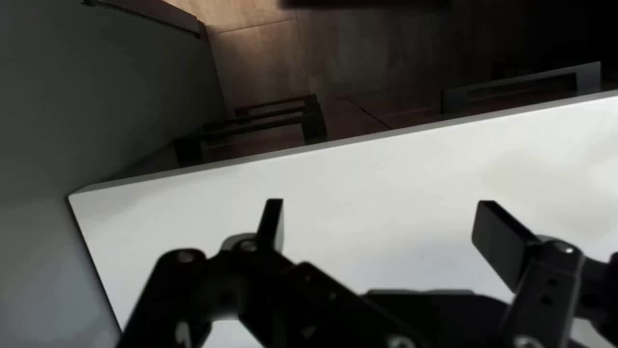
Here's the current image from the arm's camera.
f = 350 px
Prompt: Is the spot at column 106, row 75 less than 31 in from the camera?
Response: yes

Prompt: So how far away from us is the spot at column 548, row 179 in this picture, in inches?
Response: 16.2 in

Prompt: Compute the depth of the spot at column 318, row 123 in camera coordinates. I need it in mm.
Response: 514 mm

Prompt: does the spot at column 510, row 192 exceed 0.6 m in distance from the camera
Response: no

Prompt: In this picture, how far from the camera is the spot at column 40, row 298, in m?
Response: 0.344 m

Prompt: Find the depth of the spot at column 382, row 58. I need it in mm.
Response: 1215 mm

